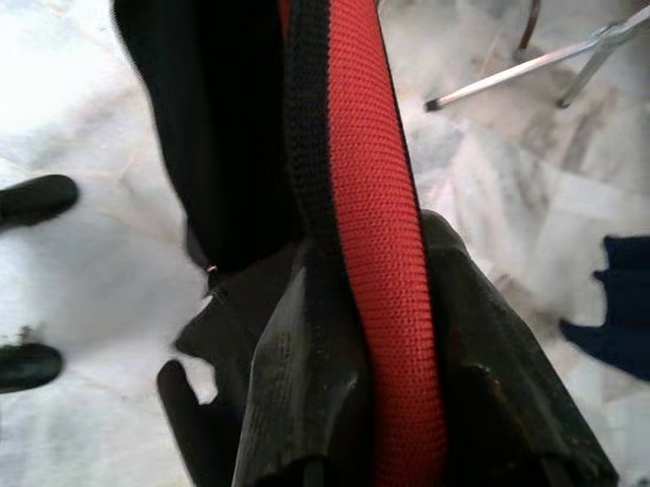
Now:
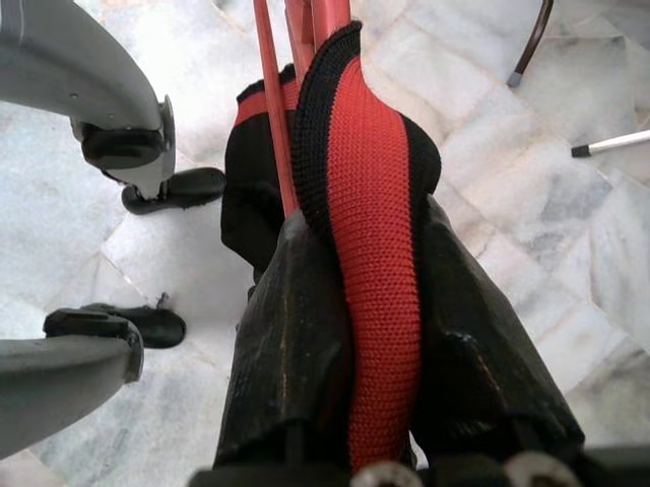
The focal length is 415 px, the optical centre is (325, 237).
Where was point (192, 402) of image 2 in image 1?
[89, 433]
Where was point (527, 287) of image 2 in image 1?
hidden
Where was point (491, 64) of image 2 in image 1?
hidden
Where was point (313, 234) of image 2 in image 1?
on the gripper
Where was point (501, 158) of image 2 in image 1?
hidden
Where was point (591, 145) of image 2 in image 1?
[442, 98]
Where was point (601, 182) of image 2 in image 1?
[454, 131]
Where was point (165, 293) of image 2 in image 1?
[27, 326]
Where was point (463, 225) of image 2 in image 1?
hidden
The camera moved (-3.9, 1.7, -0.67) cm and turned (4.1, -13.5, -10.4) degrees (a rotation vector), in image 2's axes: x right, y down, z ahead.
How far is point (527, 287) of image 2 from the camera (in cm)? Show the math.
In image 1: hidden, so can't triangulate
Depth ≈ 86.7 cm
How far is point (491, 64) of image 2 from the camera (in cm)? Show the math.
In image 1: hidden, so can't triangulate
Depth ≈ 92.1 cm
